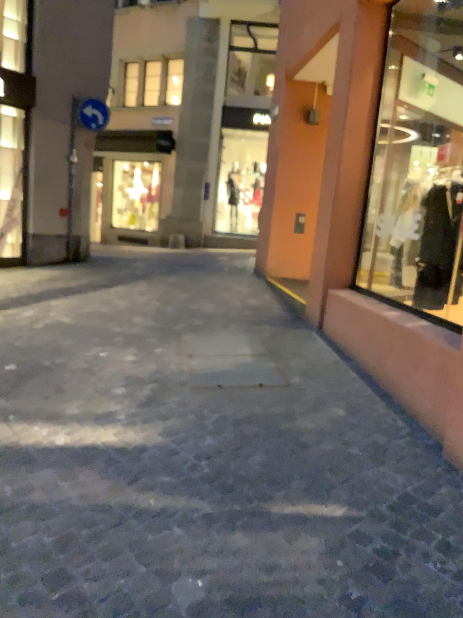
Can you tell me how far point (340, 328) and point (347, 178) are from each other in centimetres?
144

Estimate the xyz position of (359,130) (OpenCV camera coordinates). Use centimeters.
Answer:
(120, -159, 482)

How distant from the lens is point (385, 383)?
3.60 m

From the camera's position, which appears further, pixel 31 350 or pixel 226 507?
pixel 31 350

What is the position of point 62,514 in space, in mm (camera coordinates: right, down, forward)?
(-693, 875, 2143)

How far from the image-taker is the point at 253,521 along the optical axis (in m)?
2.15

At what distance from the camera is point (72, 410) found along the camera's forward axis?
10.4 feet

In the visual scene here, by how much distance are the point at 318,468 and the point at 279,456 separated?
21 cm

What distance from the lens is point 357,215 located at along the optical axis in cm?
497

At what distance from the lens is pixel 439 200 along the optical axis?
167 inches

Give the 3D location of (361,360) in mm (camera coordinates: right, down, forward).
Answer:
(1025, 449, 4055)

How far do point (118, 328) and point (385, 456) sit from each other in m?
2.98

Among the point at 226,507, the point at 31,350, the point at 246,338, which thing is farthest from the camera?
the point at 246,338

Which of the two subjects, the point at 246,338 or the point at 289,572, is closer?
the point at 289,572

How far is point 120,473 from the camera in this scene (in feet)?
8.13

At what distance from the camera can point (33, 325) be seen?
4.99m

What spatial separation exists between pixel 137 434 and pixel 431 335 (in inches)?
75.0

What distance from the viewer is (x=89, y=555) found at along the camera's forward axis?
191 cm

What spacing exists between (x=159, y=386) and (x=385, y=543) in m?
1.94

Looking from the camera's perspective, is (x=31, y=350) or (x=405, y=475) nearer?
(x=405, y=475)

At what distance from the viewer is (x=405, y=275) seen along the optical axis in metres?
4.36

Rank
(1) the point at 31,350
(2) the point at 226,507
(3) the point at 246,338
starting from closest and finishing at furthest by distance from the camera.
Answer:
(2) the point at 226,507
(1) the point at 31,350
(3) the point at 246,338

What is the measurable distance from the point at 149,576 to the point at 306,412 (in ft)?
5.39
